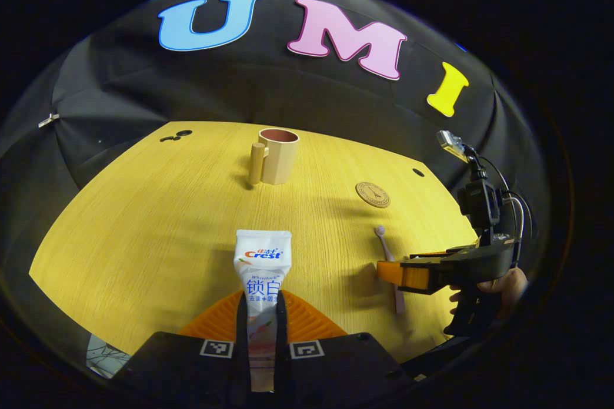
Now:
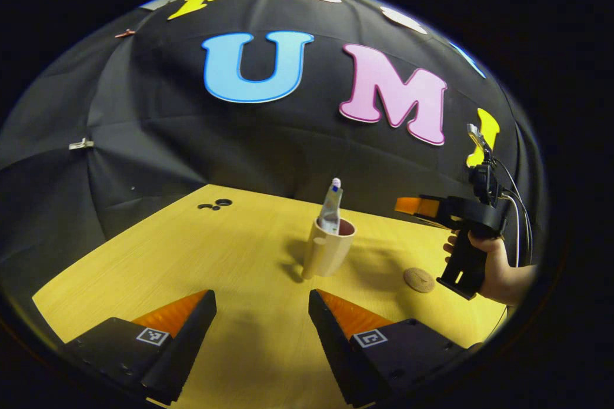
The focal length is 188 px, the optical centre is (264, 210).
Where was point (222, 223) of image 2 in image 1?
[182, 148]
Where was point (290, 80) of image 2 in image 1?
[239, 28]
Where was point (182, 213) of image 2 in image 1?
[145, 148]
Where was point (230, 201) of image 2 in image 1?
[190, 131]
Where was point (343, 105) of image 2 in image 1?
[291, 43]
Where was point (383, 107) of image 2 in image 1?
[332, 44]
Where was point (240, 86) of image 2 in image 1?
[192, 38]
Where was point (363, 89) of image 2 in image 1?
[312, 31]
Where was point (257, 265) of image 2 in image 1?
[211, 178]
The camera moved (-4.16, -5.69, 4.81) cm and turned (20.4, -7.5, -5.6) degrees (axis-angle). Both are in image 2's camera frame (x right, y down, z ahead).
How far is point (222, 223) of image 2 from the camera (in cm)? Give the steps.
Match in image 1: (182, 148)
Lens distortion: too large to triangulate
Estimated depth ≈ 42.9 cm
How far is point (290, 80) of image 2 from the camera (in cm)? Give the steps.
Match in image 1: (239, 28)
Lens distortion: too large to triangulate
Estimated depth ≈ 38.1 cm
